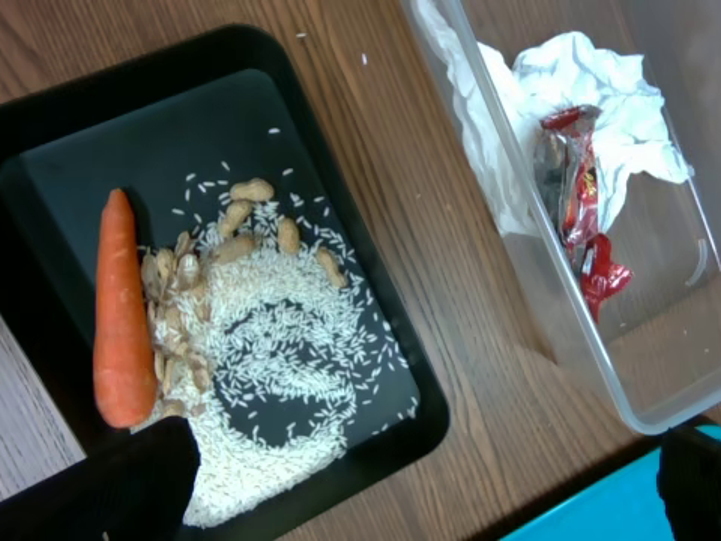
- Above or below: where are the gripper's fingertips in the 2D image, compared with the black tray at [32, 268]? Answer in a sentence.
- The gripper's fingertips appear below the black tray at [32, 268] in the 2D image.
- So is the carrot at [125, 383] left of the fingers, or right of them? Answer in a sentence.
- From the hand's current position, the carrot is to the left.
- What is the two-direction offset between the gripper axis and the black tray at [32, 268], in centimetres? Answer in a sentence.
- Move the gripper 22.6 cm to the left and 4.6 cm down.
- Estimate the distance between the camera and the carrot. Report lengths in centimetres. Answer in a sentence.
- The estimated depth of the carrot from the camera is 26.8 cm.
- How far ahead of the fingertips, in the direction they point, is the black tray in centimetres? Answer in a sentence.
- Projected onto the approach axis, the distance from the fingertips to the black tray comes to 17.6 cm.
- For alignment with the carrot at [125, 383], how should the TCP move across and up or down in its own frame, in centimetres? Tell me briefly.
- Go 16.9 cm to the left and 10.1 cm down.
